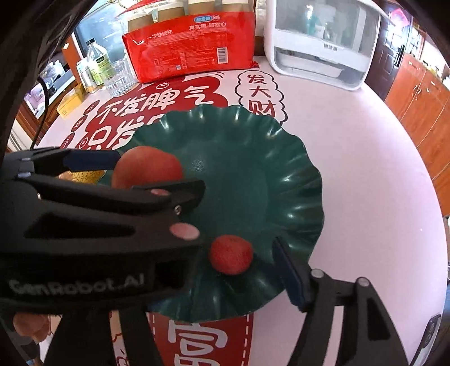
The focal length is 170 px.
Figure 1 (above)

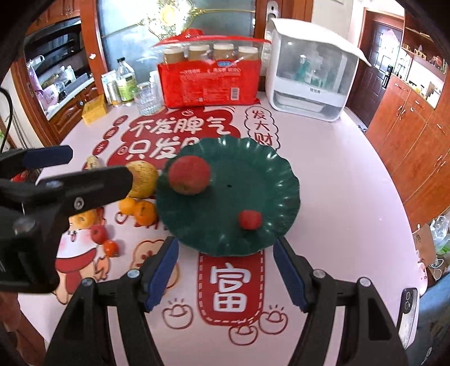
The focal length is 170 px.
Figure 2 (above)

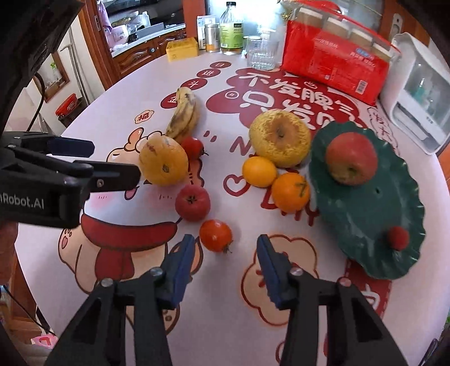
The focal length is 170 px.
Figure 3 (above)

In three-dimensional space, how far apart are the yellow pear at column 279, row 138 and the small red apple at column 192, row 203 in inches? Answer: 4.2 inches
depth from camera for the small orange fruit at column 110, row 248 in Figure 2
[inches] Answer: 8.3 inches
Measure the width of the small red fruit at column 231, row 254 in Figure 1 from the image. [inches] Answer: 1.3 inches
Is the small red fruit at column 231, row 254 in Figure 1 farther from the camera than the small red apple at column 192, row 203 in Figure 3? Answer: no
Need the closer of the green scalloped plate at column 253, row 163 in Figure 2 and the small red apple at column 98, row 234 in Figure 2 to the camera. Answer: the small red apple
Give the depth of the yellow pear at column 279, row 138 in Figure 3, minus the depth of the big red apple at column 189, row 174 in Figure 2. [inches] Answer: -3.3 inches
